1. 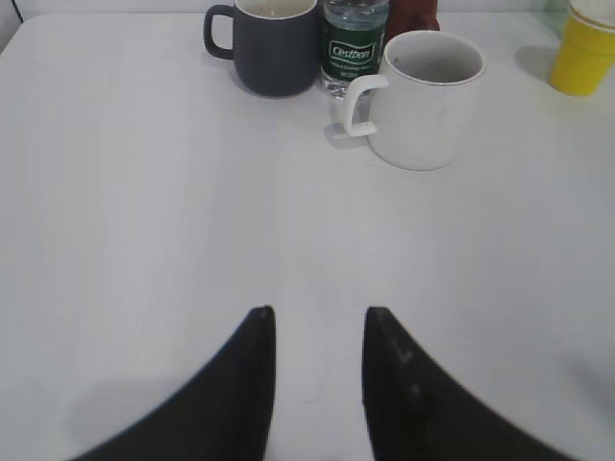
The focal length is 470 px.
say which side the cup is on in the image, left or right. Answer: right
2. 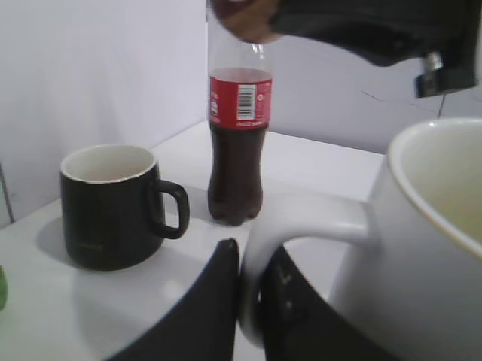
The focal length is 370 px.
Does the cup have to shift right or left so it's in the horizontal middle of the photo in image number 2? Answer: right
